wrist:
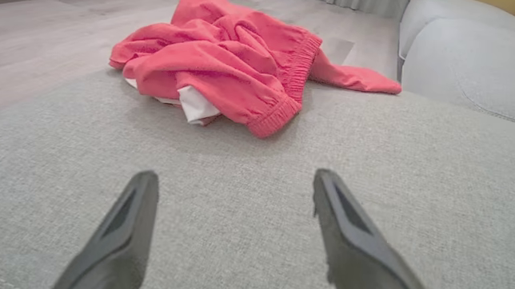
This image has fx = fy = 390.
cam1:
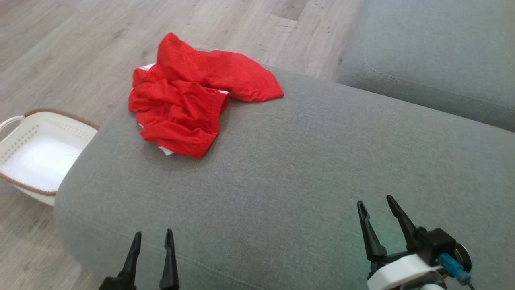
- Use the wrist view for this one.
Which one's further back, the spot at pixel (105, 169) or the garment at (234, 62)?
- the garment at (234, 62)
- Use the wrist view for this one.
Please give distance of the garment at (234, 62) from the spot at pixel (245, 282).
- 18 cm
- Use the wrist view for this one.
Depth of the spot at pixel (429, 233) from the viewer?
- 25 cm
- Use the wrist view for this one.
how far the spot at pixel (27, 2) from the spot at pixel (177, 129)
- 201 cm
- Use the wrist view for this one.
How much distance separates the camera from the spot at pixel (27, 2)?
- 187 cm
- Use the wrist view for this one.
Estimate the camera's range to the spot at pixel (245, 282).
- 21 cm
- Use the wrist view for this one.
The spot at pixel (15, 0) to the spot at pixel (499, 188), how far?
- 219 cm
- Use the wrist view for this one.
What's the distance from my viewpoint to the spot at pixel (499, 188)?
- 31 cm
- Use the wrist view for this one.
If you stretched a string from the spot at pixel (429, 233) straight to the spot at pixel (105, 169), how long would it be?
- 22 cm
